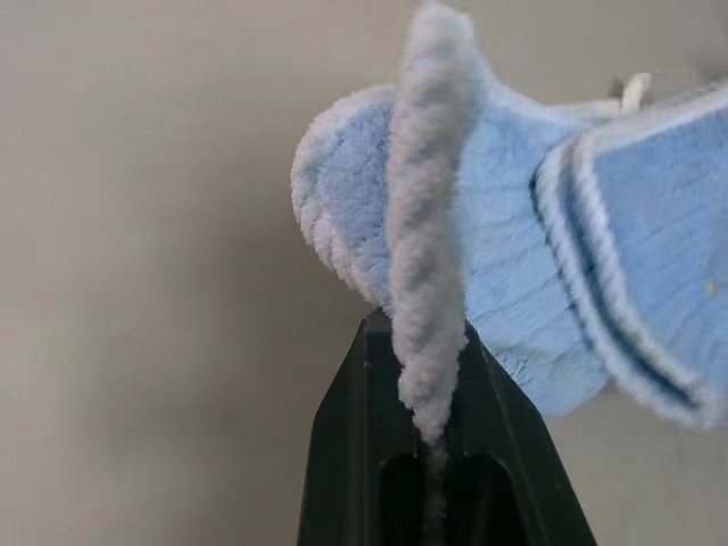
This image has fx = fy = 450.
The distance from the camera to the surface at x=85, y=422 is 11.3 cm.
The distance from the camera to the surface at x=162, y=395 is 12.0 cm.
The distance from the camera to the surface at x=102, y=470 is 11.1 cm.
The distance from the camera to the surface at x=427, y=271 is 6.6 cm.
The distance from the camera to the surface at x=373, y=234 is 8.3 cm.
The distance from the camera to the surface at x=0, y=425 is 10.6 cm.
